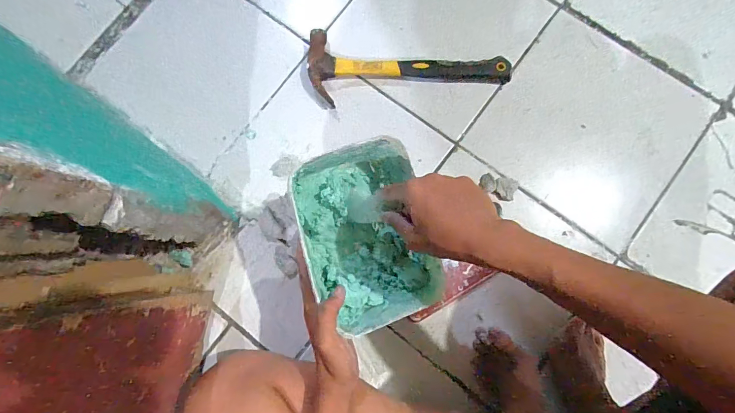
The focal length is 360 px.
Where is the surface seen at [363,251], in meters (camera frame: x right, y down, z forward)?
(-0.005, 0.057, 0.457)

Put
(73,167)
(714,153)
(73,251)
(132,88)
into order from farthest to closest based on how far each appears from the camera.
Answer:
(132,88), (714,153), (73,251), (73,167)

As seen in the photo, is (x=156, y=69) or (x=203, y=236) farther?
(x=156, y=69)

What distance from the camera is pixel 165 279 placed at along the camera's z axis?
0.46 m

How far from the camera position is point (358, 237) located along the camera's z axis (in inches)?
18.13

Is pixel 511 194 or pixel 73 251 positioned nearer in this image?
pixel 73 251

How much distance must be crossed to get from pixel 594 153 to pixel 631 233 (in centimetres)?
13.4

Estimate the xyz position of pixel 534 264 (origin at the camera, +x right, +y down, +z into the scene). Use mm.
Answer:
(131, 45, 283)

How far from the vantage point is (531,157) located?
1.915ft

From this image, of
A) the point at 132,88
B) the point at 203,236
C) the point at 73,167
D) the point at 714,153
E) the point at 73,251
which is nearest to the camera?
the point at 73,167

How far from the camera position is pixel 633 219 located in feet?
1.82

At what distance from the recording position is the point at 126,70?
65.2cm

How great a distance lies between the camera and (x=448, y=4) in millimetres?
614

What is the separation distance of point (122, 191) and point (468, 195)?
1.034 feet

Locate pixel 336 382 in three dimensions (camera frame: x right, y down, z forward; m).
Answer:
(-0.031, 0.175, 0.357)

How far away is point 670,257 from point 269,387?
23.44 inches

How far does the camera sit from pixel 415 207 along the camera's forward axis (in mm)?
323

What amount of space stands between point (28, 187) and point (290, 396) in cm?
29.8

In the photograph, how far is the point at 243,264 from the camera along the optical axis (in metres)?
0.55

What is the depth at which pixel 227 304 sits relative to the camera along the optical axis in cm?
51.7

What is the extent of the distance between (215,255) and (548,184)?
53.0cm

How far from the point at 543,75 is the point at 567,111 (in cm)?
7.1
